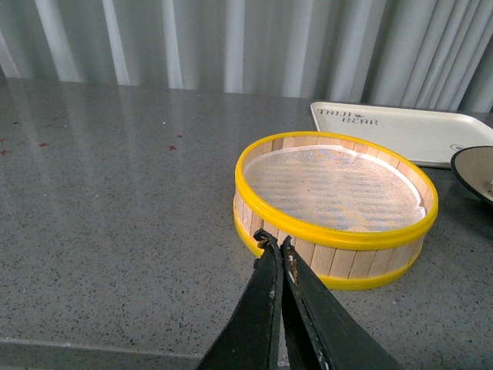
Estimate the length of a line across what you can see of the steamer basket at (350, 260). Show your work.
Actual span ≈ 20.4 cm
Edge pixels: (236, 165), (421, 246)
Span in the image = sqrt((421 - 236)^2 + (246 - 165)^2) = 202 px
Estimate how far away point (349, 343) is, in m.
0.060
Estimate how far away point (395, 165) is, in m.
0.387
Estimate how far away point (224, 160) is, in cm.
48.6
